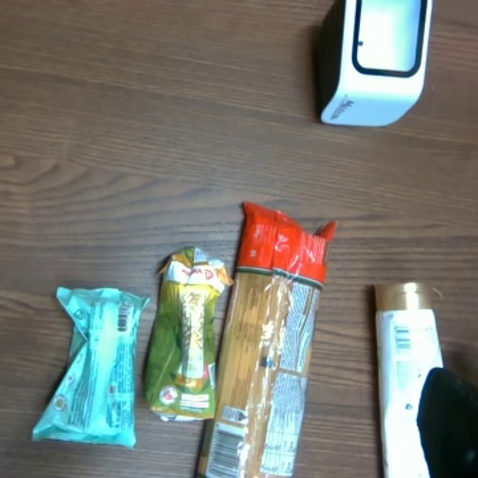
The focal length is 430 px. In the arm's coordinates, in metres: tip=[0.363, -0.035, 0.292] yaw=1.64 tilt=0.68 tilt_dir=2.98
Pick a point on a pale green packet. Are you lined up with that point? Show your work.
Pale green packet: pixel (88, 416)
Spot straight below the gripper: (123, 346)
Error right in the picture ≈ -0.026 m
Error up in the picture ≈ -0.054 m
Picture right, in the arm's axes = (cos(yaw), sin(yaw)) = (cos(1.64), sin(1.64)) = (-0.069, 0.998)
Picture up, in the arm's axes = (-sin(yaw), cos(yaw)) = (-0.998, -0.069)
Move = error right × picture right + error up × picture up = -0.026 × (-0.069, 0.998) + (-0.054) × (-0.998, -0.069) = (0.056, -0.022) m
Target = tip + move = (0.363, -0.035) + (0.056, -0.022) = (0.419, -0.057) m
Length of the move = √(0.056² + (-0.022)²) = 0.060 m
Lined up (within 0.02 m)? 0.060 ≥ 0.02, so no
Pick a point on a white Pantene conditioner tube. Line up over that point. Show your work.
White Pantene conditioner tube: pixel (406, 333)
Spot straight below the gripper: (123, 346)
Error right in the picture ≈ 0.251 m
Error up in the picture ≈ 0.013 m
Picture right, in the arm's axes = (cos(yaw), sin(yaw)) = (cos(1.64), sin(1.64)) = (-0.069, 0.998)
Picture up, in the arm's axes = (-sin(yaw), cos(yaw)) = (-0.998, -0.069)
Move = error right × picture right + error up × picture up = 0.251 × (-0.069, 0.998) + 0.013 × (-0.998, -0.069) = (-0.030, 0.250) m
Target = tip + move = (0.363, -0.035) + (-0.030, 0.250) = (0.333, 0.215) m
Length of the move = √((-0.030)² + 0.250²) = 0.252 m
Lined up already (within 0.02 m)? 0.252 ≥ 0.02, so no
